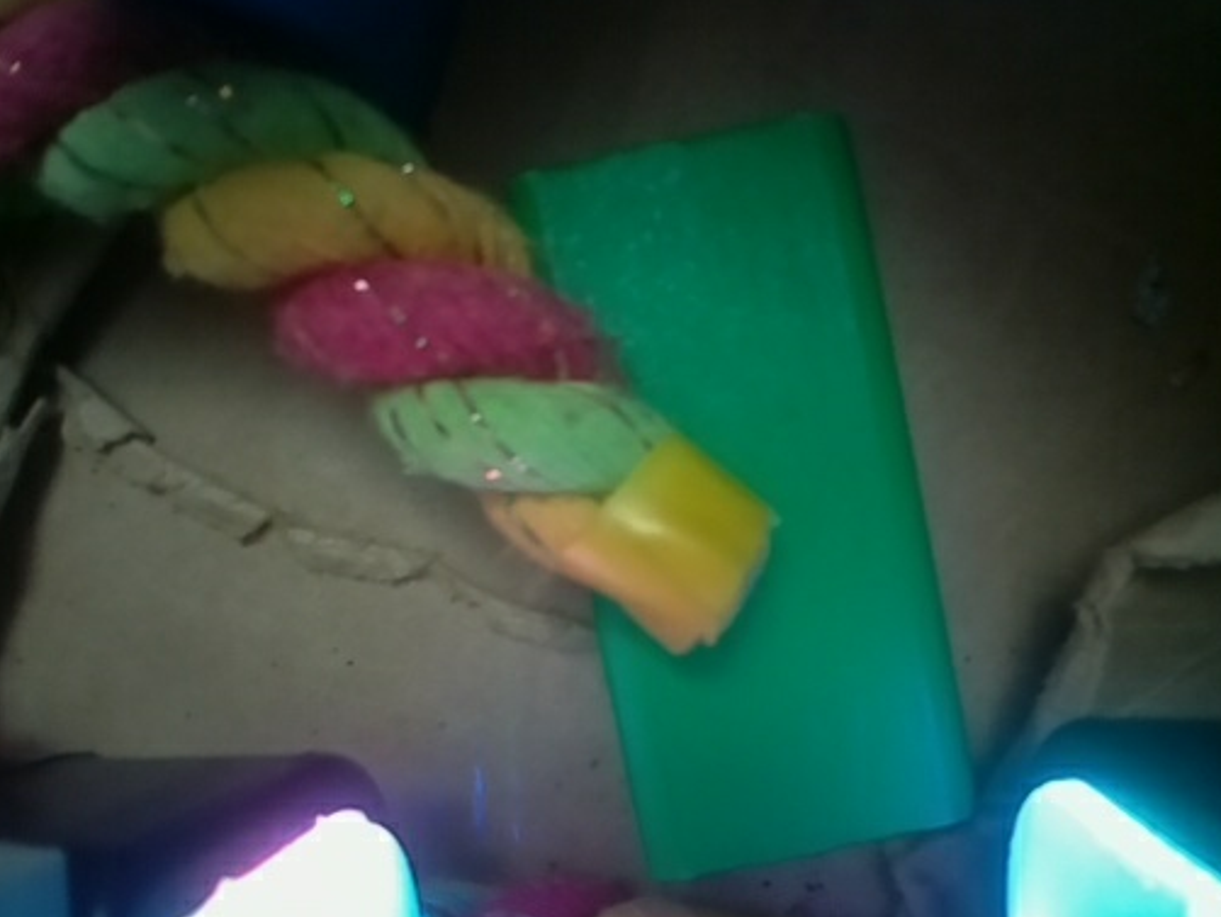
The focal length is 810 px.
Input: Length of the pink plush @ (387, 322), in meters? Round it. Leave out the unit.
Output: 0.02
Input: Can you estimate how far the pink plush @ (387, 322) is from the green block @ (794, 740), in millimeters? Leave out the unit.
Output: 44
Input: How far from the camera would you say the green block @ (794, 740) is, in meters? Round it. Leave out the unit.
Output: 0.07
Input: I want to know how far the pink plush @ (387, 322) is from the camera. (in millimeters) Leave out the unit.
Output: 50
